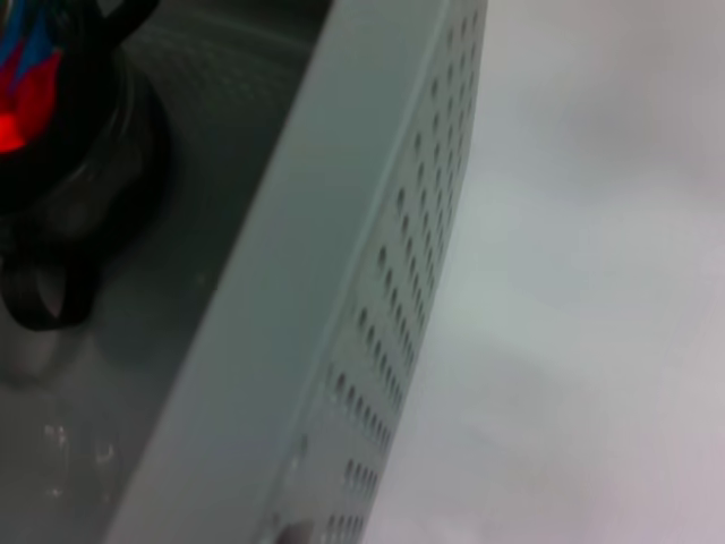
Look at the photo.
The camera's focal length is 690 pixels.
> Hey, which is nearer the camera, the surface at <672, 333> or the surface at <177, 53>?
the surface at <672, 333>
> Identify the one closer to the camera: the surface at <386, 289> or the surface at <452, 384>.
the surface at <386, 289>
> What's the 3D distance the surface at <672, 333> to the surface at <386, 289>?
approx. 120 mm
